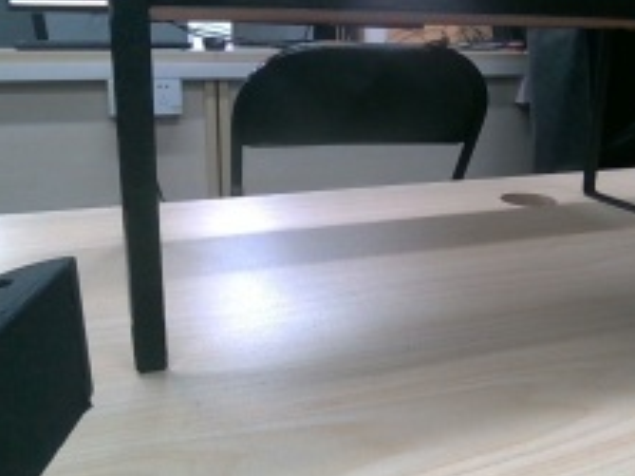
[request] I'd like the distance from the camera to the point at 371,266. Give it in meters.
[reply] Around 0.428 meters.
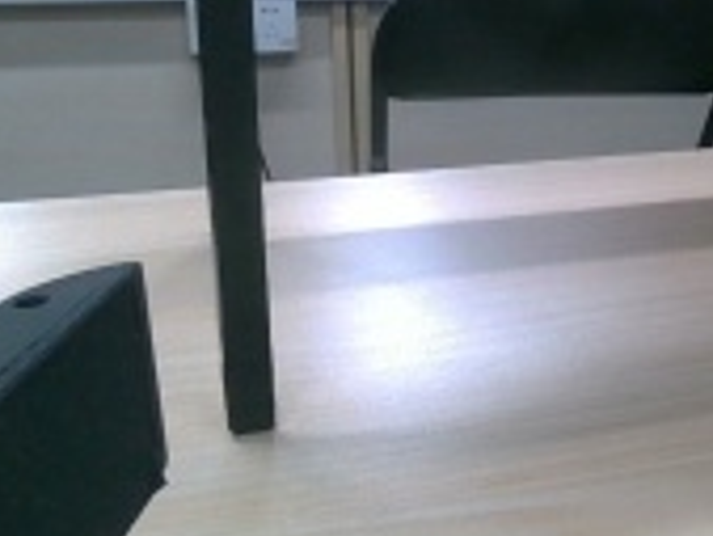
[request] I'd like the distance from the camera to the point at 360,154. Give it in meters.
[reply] Around 1.636 meters.
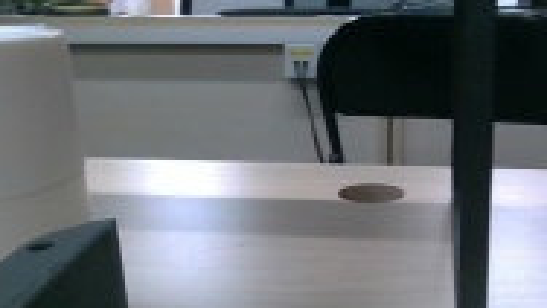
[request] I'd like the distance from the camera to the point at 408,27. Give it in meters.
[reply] Around 0.955 meters.
